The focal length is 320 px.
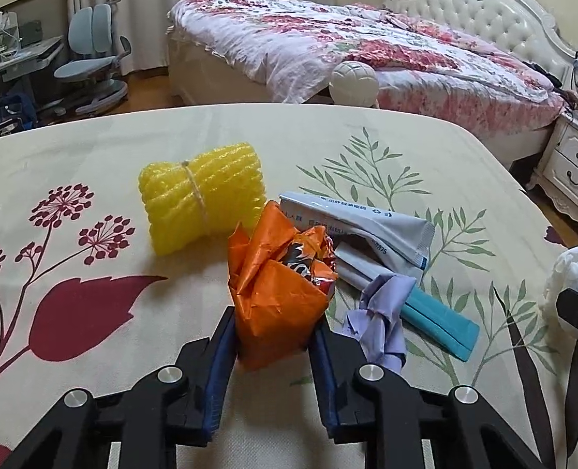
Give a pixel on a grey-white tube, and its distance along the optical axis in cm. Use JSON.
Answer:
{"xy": [361, 225], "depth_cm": 16.1}

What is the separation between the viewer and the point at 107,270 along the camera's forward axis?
6.22 inches

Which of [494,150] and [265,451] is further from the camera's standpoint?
[494,150]

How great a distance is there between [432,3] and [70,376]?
290.9cm

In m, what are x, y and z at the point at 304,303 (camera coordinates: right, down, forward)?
(0.005, 0.022, 0.099)

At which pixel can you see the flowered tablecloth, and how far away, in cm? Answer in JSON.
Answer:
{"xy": [61, 199], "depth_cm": 20.0}

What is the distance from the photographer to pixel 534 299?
16.9 cm

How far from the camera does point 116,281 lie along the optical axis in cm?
15.3

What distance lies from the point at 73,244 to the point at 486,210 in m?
0.314

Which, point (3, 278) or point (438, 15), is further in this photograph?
point (438, 15)

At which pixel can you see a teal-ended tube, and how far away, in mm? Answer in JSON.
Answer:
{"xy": [439, 323], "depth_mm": 145}

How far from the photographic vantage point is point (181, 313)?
145 millimetres

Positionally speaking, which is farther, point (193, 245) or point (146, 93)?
point (146, 93)

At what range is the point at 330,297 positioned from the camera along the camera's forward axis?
0.344ft

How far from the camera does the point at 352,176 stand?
0.242 m

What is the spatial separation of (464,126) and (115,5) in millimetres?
2414

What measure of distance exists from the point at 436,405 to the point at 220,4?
1.868m

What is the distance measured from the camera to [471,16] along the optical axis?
163.7 cm

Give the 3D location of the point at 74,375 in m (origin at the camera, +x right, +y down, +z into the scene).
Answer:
(-0.098, 0.066, 0.112)

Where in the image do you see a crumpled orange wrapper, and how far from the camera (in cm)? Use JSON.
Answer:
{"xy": [276, 287], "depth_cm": 10.2}

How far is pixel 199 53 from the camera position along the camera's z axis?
3.569 ft

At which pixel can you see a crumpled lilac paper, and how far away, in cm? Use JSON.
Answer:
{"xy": [380, 323], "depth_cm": 11.4}

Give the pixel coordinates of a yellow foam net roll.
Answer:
(201, 199)
